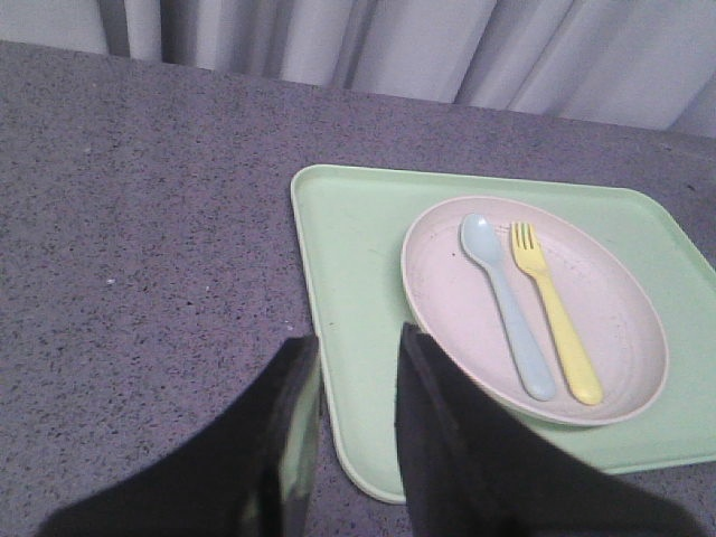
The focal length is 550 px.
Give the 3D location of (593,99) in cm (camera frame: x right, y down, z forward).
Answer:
(28.3, -17.4, 66.6)

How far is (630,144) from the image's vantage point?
65.7cm

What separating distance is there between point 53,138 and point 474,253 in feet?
1.07

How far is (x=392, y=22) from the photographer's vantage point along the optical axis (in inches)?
21.28

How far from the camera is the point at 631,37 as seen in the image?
1.996 ft

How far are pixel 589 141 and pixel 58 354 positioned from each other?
1.871 feet

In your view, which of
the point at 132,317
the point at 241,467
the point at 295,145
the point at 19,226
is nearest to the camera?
the point at 241,467

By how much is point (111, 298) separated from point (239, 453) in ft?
0.95

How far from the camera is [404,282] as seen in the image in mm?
363

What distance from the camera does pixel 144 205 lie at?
0.39 m

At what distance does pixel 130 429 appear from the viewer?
0.924 ft

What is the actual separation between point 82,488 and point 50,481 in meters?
0.01

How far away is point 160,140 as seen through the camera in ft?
1.44

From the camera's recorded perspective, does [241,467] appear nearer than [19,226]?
Yes

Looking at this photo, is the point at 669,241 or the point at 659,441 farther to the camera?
the point at 669,241

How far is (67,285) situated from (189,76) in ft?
0.83

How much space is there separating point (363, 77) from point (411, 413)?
1.720 feet

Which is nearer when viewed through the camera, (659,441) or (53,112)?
(659,441)

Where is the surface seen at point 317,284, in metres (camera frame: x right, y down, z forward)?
(-0.029, 0.028, 0.376)

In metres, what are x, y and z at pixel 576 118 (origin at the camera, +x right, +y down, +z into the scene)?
(0.271, -0.156, 0.685)

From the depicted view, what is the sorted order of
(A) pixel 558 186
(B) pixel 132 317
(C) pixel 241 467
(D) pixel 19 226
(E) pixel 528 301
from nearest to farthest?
(C) pixel 241 467
(B) pixel 132 317
(D) pixel 19 226
(E) pixel 528 301
(A) pixel 558 186

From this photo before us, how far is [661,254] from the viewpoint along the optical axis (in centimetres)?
51.2

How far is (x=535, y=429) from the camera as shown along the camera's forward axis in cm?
34.3
